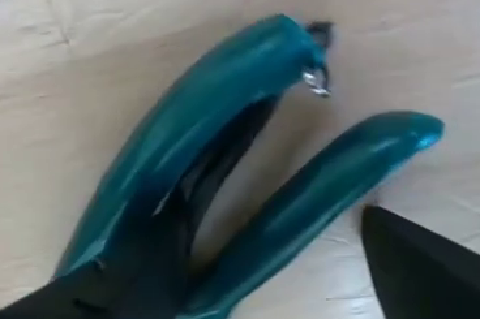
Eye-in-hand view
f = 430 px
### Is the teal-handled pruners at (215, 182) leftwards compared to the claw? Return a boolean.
true

